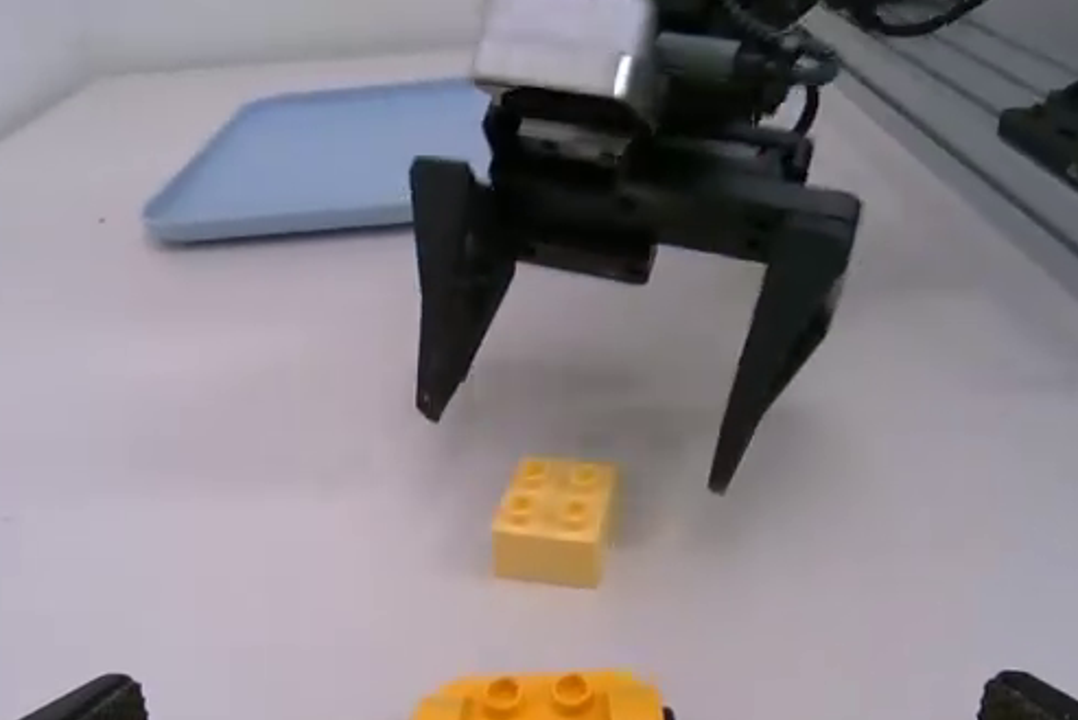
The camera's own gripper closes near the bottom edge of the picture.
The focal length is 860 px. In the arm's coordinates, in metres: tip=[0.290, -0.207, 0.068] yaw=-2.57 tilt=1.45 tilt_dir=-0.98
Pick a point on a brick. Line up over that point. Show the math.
Brick: at (556, 519)
Going straight down, the gripper lands: below the image
Error right in the image: about -0.012 m
Error up in the image: about 0.131 m
Image right, in the arm's axes = (cos(yaw), sin(yaw)) = (cos(-2.57), sin(-2.57)) = (-0.841, -0.541)
Image up, in the arm's axes = (-sin(yaw), cos(yaw)) = (0.541, -0.841)
Move = error right * image right + error up * image up = -0.012 * (-0.841, -0.541) + 0.131 * (0.541, -0.841) = (0.081, -0.104) m
Target = tip + move = (0.290, -0.207) + (0.081, -0.104) = (0.371, -0.311) m
Length of the move = sqrt(0.081^2 + (-0.104)^2) = 0.132 m
Lined up to begin with (within 0.02 m)? 0.132 >= 0.02, so no
